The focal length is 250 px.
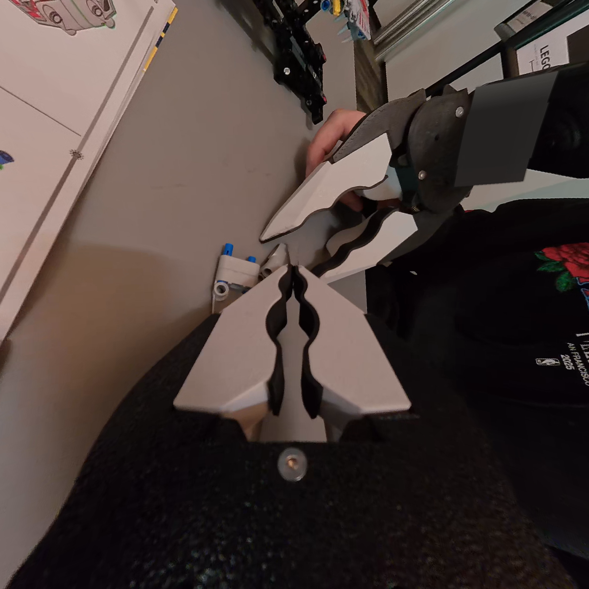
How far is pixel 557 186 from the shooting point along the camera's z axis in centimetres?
176.3

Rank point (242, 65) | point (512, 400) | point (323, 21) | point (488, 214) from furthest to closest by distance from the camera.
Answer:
point (488, 214) → point (323, 21) → point (512, 400) → point (242, 65)

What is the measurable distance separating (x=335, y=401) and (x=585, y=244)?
1.190 ft

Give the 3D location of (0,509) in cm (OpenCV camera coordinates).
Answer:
(-9.0, 6.6, 7.6)

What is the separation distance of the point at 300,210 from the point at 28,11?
13.5 centimetres

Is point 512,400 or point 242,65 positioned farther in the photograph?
point 512,400

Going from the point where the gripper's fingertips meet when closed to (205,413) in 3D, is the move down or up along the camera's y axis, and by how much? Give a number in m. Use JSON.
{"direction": "down", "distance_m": 0.045}

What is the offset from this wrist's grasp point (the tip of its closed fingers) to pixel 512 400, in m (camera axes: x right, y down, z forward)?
(0.214, 0.118, 0.090)

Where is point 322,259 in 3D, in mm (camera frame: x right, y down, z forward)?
(26, -33, 227)

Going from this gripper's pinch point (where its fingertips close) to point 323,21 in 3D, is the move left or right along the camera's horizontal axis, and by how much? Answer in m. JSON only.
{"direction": "right", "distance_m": 0.034}

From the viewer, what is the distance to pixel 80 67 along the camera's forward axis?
105mm

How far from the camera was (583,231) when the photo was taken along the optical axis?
268 mm

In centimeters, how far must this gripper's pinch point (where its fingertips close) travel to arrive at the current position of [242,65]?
15.9

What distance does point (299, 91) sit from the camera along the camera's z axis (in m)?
0.224

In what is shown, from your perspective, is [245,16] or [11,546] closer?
[11,546]

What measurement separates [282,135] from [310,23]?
0.171 m

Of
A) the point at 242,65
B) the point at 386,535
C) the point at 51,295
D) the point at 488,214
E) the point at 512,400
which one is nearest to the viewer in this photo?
the point at 386,535

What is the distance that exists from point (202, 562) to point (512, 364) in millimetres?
319

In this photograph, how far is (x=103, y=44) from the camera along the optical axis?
0.113 metres

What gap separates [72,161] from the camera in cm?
9.4

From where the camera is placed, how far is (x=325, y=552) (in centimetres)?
4.0

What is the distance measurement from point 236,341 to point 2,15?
14.4cm

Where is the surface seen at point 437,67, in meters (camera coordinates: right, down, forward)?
(1.540, -2.453, 2.665)

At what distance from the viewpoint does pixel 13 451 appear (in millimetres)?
79

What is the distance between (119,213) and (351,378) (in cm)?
11.8

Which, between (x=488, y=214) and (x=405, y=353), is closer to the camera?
(x=405, y=353)

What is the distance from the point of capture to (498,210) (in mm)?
343
